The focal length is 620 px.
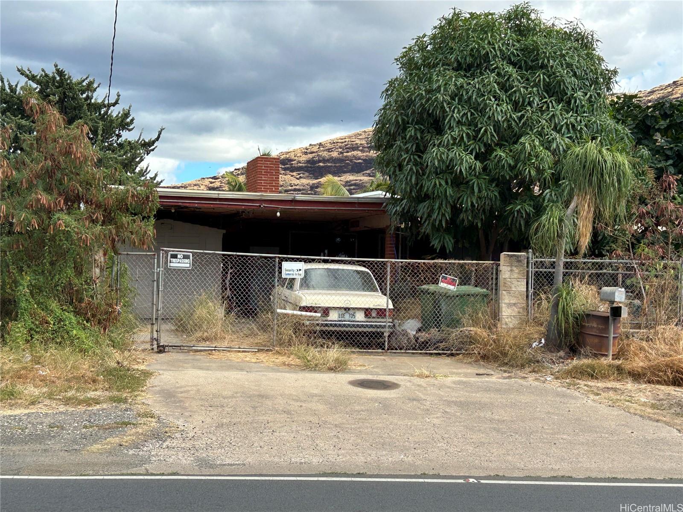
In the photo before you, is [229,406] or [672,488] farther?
[229,406]

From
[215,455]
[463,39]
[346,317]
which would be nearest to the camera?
[215,455]

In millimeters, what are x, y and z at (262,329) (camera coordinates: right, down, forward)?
(-1440, 1331, 11289)

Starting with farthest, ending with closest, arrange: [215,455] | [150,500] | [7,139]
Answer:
[7,139], [215,455], [150,500]

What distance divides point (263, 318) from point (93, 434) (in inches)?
213

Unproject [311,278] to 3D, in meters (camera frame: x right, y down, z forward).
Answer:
(-0.55, 0.41, 11.47)

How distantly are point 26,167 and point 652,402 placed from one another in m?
9.33

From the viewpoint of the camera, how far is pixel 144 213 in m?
10.1

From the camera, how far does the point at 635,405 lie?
318 inches

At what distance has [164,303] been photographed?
15.4 metres

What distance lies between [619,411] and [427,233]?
6.32 meters

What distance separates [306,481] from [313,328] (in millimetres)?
5451

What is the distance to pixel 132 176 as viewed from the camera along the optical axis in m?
10.1

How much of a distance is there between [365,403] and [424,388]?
1.27 m

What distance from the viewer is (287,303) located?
11.3 m

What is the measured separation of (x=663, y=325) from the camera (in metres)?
10.6

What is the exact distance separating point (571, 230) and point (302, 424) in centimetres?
615

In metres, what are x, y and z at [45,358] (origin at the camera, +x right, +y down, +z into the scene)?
(-3.96, 1.37, 8.29)

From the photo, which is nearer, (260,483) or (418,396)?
(260,483)

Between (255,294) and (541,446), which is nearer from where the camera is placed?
(541,446)

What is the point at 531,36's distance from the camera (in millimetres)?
13594

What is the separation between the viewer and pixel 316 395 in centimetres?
793

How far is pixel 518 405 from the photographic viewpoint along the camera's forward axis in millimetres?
7824
